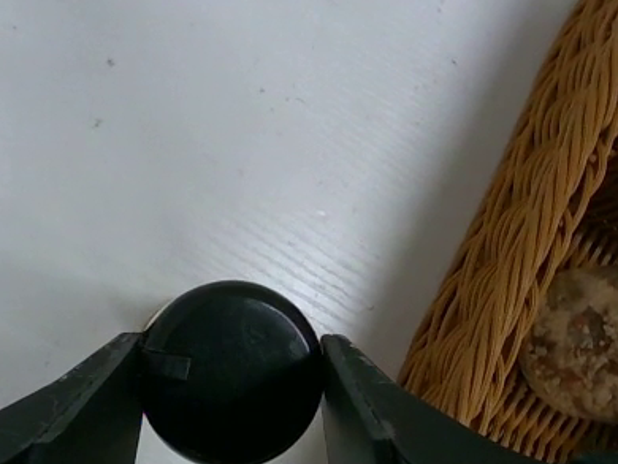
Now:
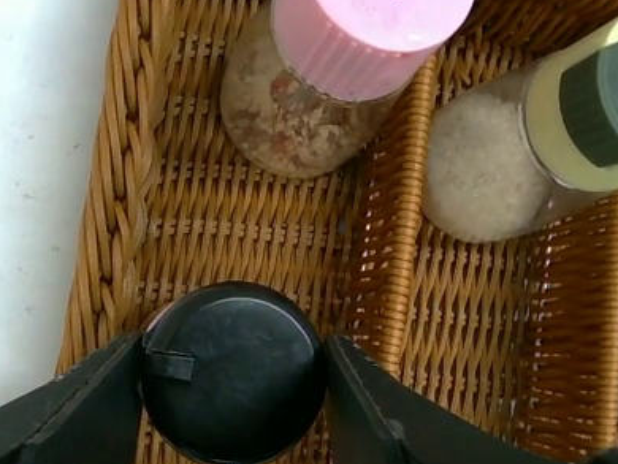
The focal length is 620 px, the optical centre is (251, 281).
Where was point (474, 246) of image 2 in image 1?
out of view
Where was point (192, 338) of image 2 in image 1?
moved
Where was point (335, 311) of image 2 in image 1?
out of view
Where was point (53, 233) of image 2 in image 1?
hidden
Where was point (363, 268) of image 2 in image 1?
out of view
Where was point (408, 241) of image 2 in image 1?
out of view
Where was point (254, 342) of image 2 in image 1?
moved
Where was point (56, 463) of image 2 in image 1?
on the gripper
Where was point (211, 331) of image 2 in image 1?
moved
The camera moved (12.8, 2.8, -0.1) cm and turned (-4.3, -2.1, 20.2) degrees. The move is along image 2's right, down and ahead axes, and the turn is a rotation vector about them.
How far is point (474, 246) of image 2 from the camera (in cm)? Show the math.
In image 1: out of view, so can't triangulate
Depth: about 27.0 cm
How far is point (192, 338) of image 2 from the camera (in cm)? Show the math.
In image 1: it moved, so can't triangulate
Depth: about 13.3 cm
